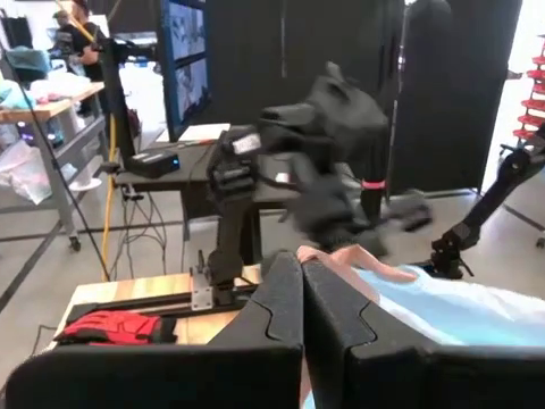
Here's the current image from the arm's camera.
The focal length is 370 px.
Find the distance between the spot at pixel (417,108) and the camera. Give it in centimeters. Just the number.
273

What's the camera's distance to the spot at pixel (463,77)? Give it in centimeters. Just the number.
268

Where along the depth axis is the spot at pixel (243,113), counting from the camera? Give it in centimeters. Just the number.
257

How far is the spot at pixel (435,91) from me, looking through this camera? Give it in centimeters. Just the number.
269

Is the spot at pixel (133,330) more than 30 centimetres from where the picture was taken? Return a boolean.
True

What's the camera depth reading for the spot at pixel (7,172)? Give it in centimeters. Just the number.
256

